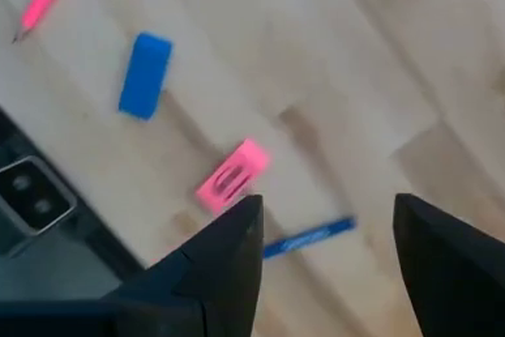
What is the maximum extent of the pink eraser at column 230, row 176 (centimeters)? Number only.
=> 5.3
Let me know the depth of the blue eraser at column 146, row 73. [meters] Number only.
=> 0.259
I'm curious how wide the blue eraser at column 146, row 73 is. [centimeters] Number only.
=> 2.3
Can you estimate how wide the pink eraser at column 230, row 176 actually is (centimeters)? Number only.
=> 2.3
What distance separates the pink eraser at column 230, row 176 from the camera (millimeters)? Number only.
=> 273
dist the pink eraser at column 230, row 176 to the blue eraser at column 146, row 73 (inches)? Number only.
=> 3.2
